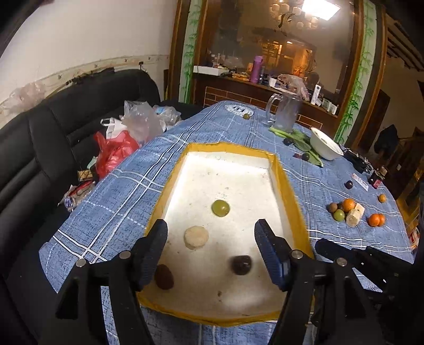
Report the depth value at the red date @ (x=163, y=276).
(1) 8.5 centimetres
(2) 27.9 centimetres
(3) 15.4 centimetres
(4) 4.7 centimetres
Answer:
3
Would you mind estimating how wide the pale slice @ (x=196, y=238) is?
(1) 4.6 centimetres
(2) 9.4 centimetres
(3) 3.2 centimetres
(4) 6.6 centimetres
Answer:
3
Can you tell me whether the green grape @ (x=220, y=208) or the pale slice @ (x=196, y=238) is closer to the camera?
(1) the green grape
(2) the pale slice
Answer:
2
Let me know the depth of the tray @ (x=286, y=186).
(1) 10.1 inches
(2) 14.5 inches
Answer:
1
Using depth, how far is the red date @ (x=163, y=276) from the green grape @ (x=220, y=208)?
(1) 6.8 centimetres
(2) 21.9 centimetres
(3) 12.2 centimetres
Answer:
3
